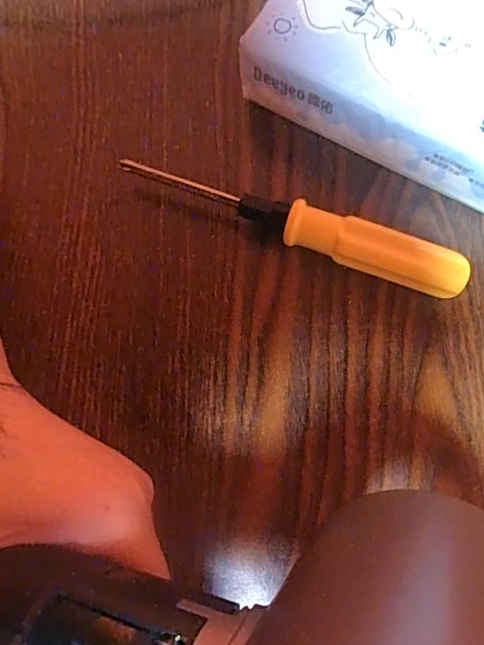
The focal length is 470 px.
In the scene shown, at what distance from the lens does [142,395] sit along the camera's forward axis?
0.680 feet

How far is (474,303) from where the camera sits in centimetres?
20.5

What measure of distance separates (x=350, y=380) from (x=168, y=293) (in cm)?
9.0

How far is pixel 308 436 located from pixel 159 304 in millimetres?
88

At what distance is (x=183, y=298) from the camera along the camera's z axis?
21.9 centimetres

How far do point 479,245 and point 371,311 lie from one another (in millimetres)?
61

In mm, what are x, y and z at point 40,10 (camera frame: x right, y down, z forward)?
(-104, -163, 276)

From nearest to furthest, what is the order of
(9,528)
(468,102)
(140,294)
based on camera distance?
(9,528), (468,102), (140,294)

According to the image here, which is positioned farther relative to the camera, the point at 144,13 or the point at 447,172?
the point at 144,13

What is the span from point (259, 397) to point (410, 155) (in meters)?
0.124

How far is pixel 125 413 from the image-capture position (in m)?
0.206

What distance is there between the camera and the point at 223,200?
21.9 centimetres

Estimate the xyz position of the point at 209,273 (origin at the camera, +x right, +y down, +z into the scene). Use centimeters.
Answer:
(-1.4, -2.1, 21.9)

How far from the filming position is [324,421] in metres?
0.198

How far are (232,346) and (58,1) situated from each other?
210 mm

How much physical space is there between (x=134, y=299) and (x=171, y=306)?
1.7 centimetres

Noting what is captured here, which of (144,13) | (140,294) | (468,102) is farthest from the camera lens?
(144,13)

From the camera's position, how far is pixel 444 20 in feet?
0.623

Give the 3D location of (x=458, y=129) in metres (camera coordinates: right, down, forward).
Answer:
(0.087, -0.077, 0.187)

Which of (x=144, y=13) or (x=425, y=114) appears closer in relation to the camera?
(x=425, y=114)

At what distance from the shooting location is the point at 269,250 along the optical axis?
21.7 cm

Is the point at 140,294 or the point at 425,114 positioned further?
the point at 140,294

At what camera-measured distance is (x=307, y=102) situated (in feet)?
0.697
